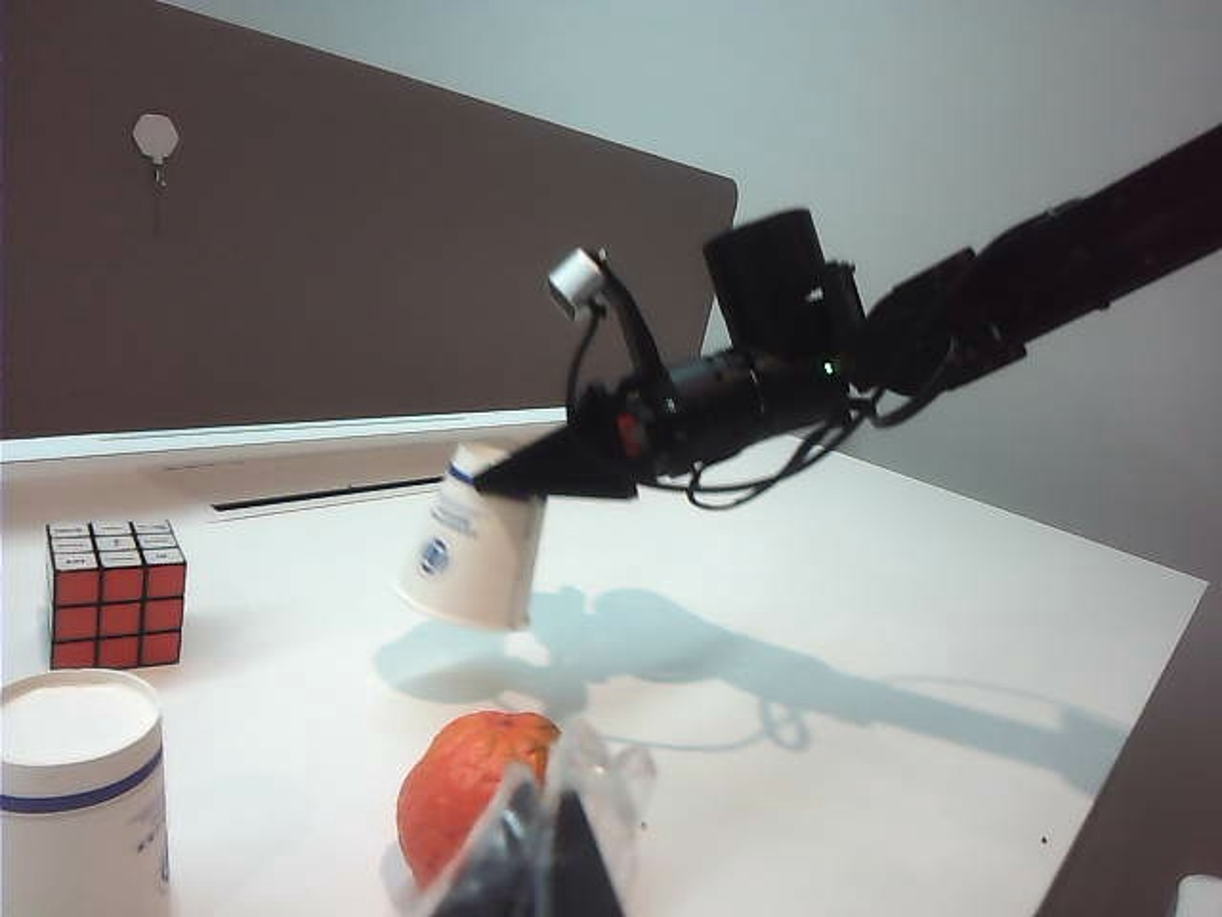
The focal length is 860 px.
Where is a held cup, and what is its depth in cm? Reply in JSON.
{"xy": [478, 553], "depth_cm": 44.8}
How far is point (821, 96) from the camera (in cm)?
141.3
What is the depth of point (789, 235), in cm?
44.7
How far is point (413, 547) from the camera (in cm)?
46.3
